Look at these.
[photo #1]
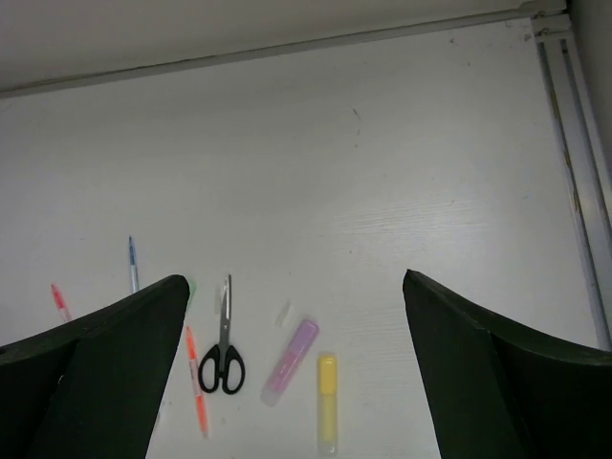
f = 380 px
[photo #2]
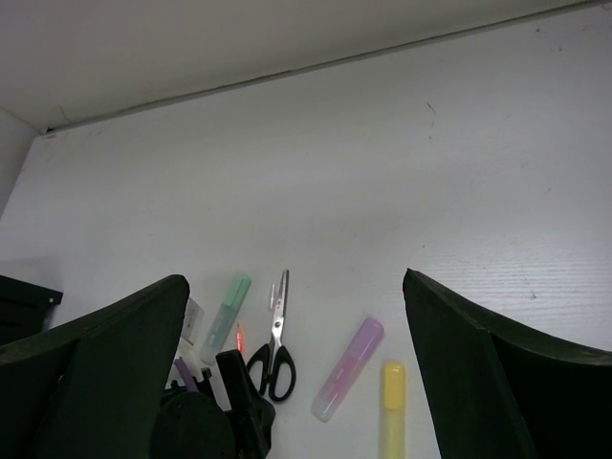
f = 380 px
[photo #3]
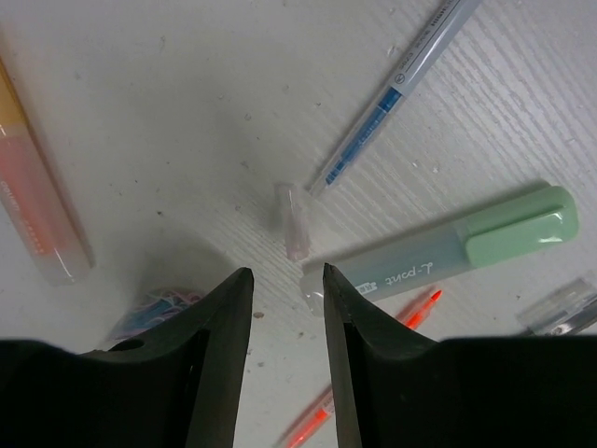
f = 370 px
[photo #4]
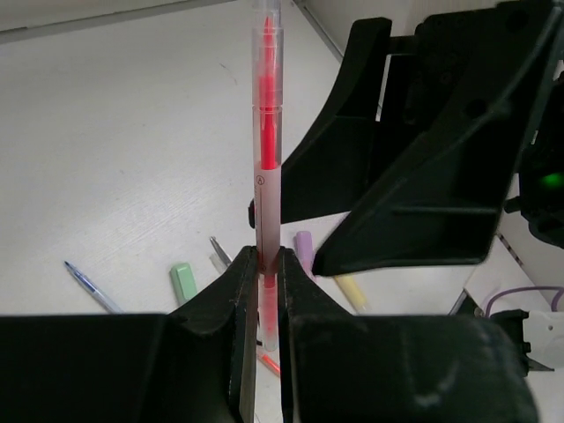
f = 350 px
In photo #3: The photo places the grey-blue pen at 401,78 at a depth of 5.5 inches.
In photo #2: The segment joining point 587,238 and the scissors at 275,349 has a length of 14.2 inches.
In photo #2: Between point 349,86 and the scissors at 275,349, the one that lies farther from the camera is point 349,86.
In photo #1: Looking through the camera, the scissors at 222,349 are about 20.0 inches away.
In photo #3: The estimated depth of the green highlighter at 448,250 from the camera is 6.0 inches.
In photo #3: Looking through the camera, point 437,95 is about 5.6 inches away.
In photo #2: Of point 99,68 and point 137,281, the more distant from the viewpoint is point 99,68.
